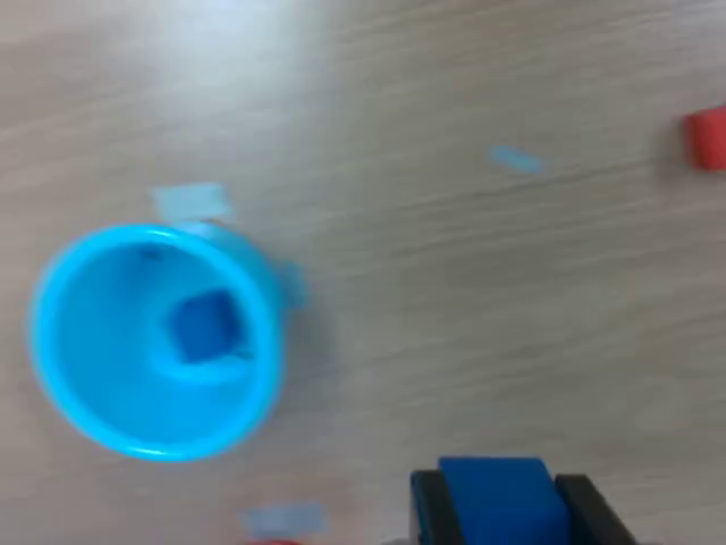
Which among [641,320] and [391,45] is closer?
[391,45]

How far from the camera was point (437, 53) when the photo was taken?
32.3 centimetres

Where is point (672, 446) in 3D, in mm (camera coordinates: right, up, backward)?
(159, -88, -360)

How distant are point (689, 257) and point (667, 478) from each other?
4.61 inches

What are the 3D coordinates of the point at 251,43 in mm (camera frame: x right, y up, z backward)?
(-52, 108, -326)

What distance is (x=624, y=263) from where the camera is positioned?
1.117ft

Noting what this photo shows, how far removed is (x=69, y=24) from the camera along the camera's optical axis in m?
0.33

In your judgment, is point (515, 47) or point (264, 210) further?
point (264, 210)

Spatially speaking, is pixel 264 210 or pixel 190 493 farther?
pixel 190 493

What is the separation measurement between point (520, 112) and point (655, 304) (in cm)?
11.6

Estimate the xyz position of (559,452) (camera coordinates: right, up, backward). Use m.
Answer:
(0.103, -0.093, -0.363)

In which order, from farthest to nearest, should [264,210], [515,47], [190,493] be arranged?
[190,493] → [264,210] → [515,47]

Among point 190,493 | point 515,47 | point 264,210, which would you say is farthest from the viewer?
point 190,493

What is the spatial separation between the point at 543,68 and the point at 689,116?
0.07m

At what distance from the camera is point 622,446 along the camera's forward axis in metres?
0.36

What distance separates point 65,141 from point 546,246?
9.44 inches

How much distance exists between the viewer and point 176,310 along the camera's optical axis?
0.35 meters

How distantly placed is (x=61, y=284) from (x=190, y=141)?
9.7 cm

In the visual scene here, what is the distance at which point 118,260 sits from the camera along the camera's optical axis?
0.31m

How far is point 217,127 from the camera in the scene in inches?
13.19

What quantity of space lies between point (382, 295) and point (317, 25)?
0.435 ft

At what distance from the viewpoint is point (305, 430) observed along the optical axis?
36.8 centimetres

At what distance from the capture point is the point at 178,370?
35.7 cm
